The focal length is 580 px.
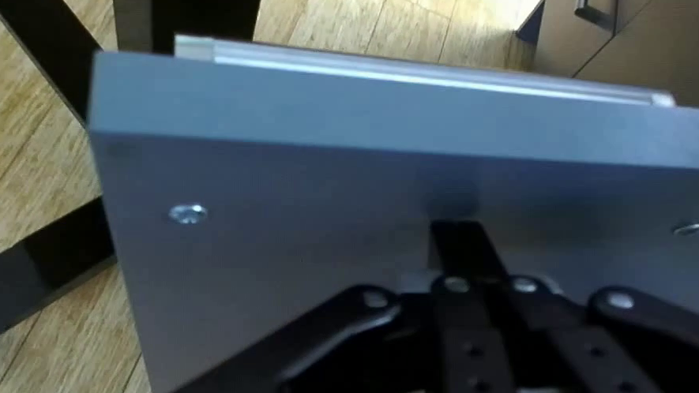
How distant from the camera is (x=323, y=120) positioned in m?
0.125

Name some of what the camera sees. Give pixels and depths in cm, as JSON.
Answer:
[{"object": "cupboard door", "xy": [282, 245], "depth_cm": 15.9}]

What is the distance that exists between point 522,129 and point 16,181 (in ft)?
2.687

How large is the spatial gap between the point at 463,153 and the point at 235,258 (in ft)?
0.229

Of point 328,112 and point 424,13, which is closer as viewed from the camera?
point 328,112

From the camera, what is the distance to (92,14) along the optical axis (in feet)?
3.047

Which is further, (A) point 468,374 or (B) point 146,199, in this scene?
(B) point 146,199

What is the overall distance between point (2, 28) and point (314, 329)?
0.965 metres

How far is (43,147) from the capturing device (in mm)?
821

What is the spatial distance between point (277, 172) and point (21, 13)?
2.722 ft

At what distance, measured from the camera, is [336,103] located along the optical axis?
128 millimetres

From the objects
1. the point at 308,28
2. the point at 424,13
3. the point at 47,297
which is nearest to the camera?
the point at 47,297

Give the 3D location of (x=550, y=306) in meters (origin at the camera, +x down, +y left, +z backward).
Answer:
(0.023, -0.042, -0.120)

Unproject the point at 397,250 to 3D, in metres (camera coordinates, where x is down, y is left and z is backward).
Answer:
(0.016, -0.014, -0.172)

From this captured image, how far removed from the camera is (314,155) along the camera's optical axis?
12.6 cm

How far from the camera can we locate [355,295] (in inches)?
4.75

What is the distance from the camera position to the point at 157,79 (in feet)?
0.383

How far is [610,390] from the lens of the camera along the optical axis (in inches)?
3.46
